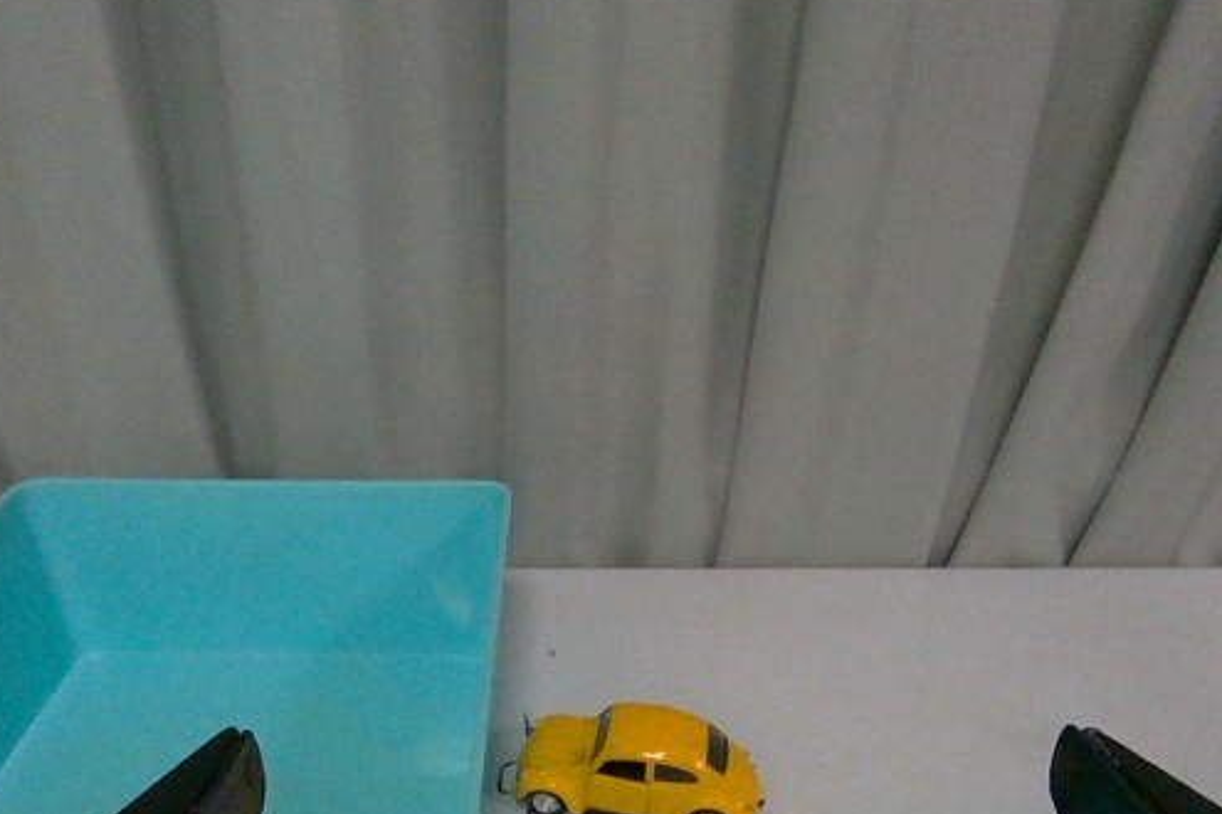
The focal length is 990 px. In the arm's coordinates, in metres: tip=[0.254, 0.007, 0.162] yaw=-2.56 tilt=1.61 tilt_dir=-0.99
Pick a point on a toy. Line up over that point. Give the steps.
Toy: at (643, 770)
Where the gripper would land: below the image
Gap right in the image ≈ 0.035 m
Gap up in the image ≈ 0.245 m
Image right, in the arm's axes = (cos(yaw), sin(yaw)) = (cos(-2.56), sin(-2.56)) = (-0.836, -0.549)
Image up, in the arm's axes = (-sin(yaw), cos(yaw)) = (0.549, -0.836)
Move = gap right × image right + gap up × image up = 0.035 × (-0.836, -0.549) + 0.245 × (0.549, -0.836) = (0.105, -0.224) m
New position = tip + move = (0.254, 0.007) + (0.105, -0.224) = (0.359, -0.217) m
Length of the move = √(0.105² + (-0.224)²) = 0.247 m
Already lined up (within 0.02 m)? 0.247 ≥ 0.02, so no
